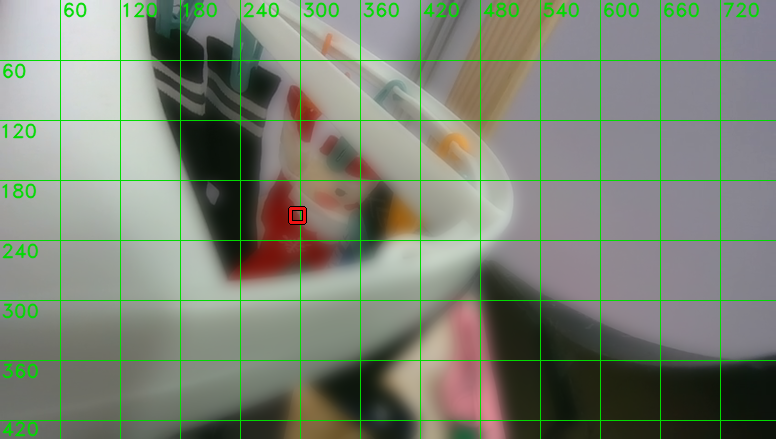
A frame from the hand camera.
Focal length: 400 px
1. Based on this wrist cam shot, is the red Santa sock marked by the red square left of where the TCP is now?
Yes.
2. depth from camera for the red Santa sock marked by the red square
0.301 m.
